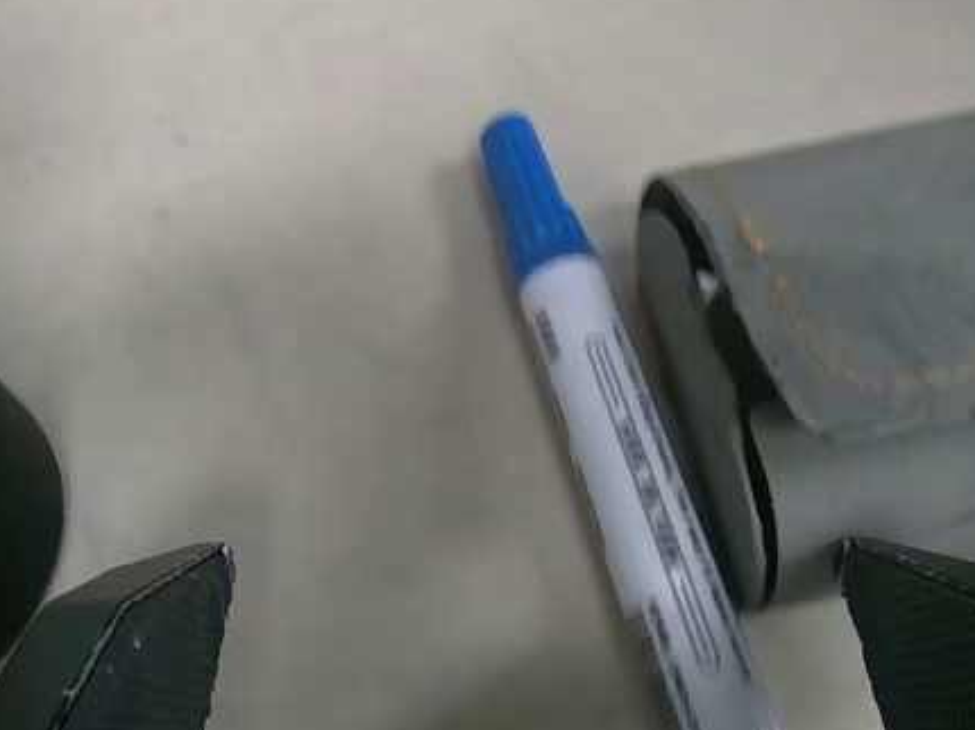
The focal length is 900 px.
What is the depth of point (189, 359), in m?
0.142
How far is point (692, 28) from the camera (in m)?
0.163
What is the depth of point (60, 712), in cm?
6.2
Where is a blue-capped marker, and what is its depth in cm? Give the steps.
Position in the image: (658, 581)
Opposite edges: (606, 560), (701, 529)
Apparent span = √((701 - 606)² + (560 - 529)²) = 100 px
Physical span ≈ 1.3 cm
Distance from the camera = focal length · physical span / apparent span = 900 · 1.3 / 100 = 11.7 cm
